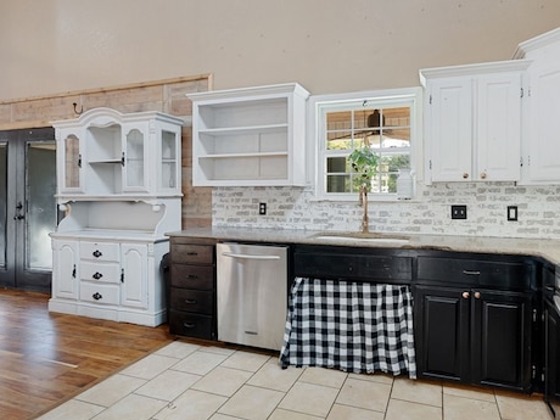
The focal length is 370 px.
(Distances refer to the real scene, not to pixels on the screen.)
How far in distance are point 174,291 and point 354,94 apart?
237 centimetres

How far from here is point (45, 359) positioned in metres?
3.11

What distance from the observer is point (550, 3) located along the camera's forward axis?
8.53ft

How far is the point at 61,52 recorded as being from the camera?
4.87m

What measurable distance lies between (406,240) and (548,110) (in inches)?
52.4

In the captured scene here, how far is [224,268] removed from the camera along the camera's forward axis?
3.12 meters

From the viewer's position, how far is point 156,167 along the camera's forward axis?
12.7 feet

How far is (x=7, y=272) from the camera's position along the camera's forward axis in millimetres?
5379

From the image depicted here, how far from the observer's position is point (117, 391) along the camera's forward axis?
257 cm

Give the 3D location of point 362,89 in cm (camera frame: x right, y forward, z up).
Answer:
(76, 324, 110)

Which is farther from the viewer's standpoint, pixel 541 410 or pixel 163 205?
pixel 163 205

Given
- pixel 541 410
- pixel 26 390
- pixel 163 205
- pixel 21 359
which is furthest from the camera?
pixel 163 205

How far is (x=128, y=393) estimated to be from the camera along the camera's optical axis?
254 centimetres

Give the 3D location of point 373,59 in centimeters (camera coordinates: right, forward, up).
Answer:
(85, 320, 137)

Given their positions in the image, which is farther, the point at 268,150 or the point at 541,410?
the point at 268,150

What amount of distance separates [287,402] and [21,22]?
577 cm

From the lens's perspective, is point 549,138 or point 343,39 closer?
point 549,138

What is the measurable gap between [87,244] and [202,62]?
225 centimetres

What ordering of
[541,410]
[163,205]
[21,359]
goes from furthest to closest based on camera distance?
[163,205]
[21,359]
[541,410]

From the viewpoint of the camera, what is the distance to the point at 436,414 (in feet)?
6.93

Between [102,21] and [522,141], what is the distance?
4.71m

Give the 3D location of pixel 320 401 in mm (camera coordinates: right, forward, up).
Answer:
(263, 2315, -1172)

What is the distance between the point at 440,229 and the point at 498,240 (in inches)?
18.6
